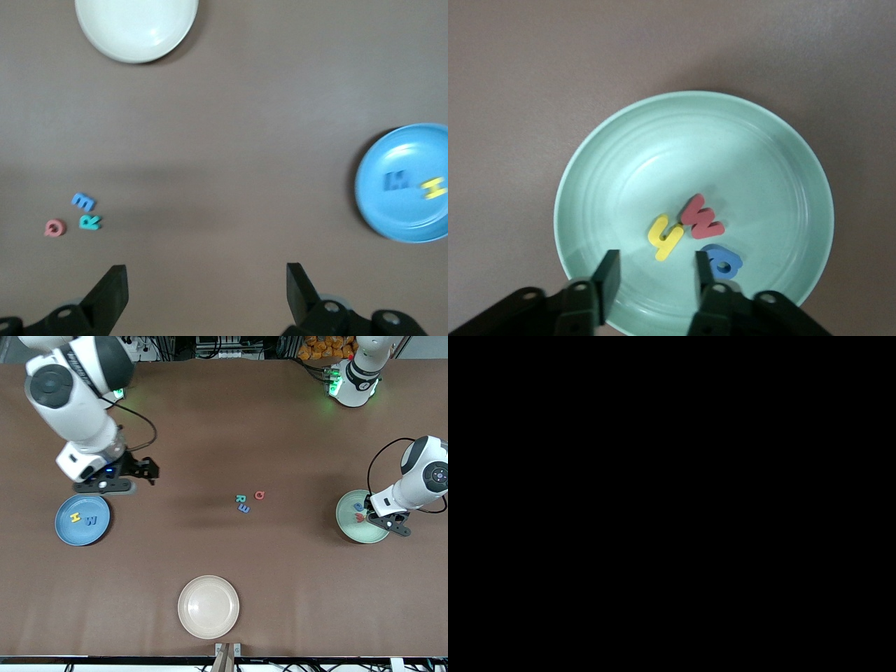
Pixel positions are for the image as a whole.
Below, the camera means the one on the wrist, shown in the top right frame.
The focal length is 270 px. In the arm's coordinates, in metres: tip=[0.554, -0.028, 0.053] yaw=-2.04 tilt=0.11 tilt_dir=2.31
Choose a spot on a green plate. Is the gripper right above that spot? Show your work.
Green plate: pixel (623, 147)
Spot straight below the gripper: (663, 238)
Offset right in the image ≈ -0.028 m
Offset up in the image ≈ 0.072 m
Image right, in the arm's axes = (cos(yaw), sin(yaw)) = (cos(-2.04), sin(-2.04)) = (-0.452, -0.892)
Image up, in the arm's axes = (-sin(yaw), cos(yaw)) = (0.892, -0.452)
Move = offset right × image right + offset up × image up = -0.028 × (-0.452, -0.892) + 0.072 × (0.892, -0.452) = (0.077, -0.008) m
Target = tip + move = (0.554, -0.028) + (0.077, -0.008) = (0.631, -0.036) m
Length of the move = √(0.077² + (-0.008)²) = 0.077 m
Lined up (within 0.02 m)? 0.077 ≥ 0.02, so no
